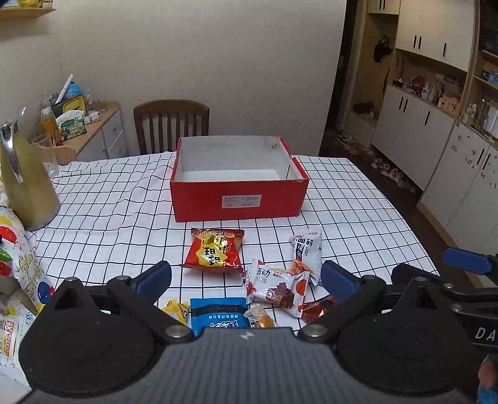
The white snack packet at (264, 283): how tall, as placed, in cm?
~4.8 cm
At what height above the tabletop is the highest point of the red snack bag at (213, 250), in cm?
~4.7 cm
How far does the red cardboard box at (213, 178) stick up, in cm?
~10.6 cm
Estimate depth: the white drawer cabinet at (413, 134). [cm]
~178.9 cm
